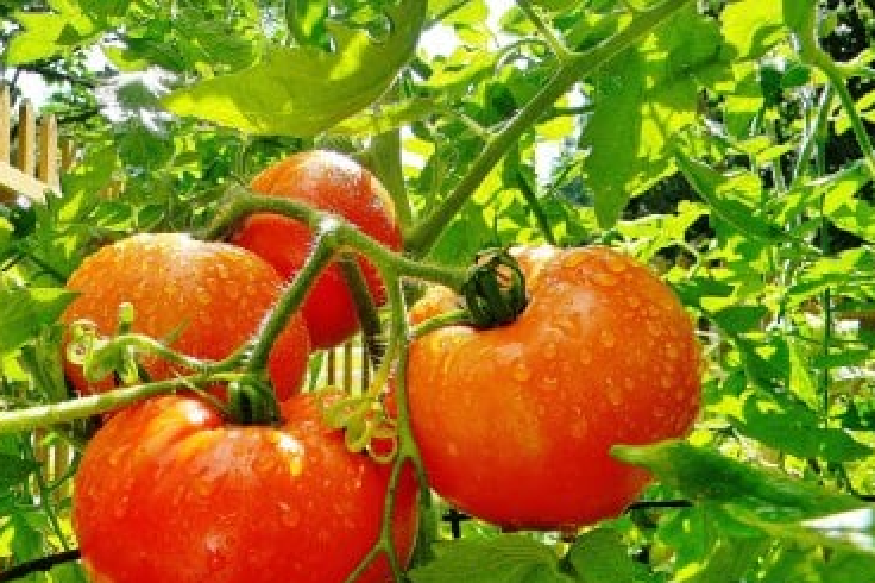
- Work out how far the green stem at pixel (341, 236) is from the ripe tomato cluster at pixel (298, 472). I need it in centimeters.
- 6.2cm
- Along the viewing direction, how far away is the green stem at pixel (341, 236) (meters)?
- 0.515m
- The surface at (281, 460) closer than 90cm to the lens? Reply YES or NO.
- YES
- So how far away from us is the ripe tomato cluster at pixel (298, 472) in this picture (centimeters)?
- 50.9cm
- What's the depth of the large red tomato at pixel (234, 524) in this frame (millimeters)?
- 500mm
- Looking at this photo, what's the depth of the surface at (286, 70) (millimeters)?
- 474mm
